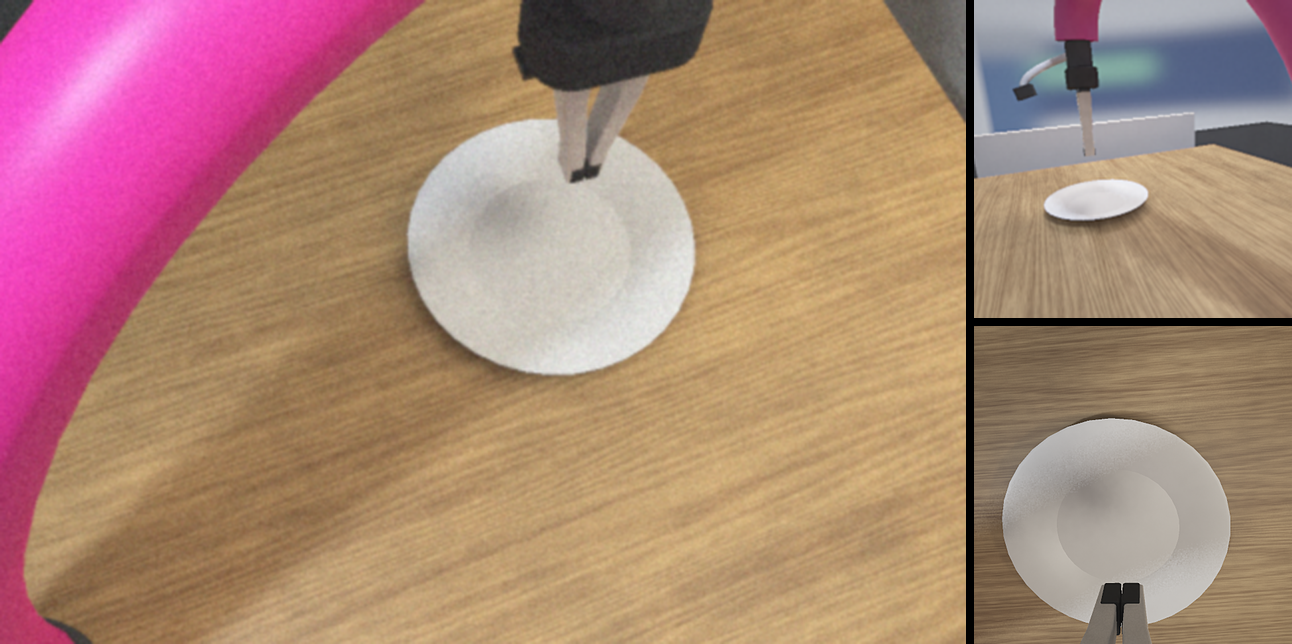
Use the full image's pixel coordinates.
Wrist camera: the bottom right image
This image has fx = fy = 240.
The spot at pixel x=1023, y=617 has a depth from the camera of 10.8 inches.
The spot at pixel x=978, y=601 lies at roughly 10.6 inches from the camera.
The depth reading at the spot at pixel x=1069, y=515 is 9.2 inches.
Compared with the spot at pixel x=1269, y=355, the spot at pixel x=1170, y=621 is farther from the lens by 2.9 inches.
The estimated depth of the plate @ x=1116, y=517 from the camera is 9.1 inches.
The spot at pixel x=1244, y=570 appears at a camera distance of 9.7 inches.
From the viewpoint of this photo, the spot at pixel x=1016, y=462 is 8.9 inches away.
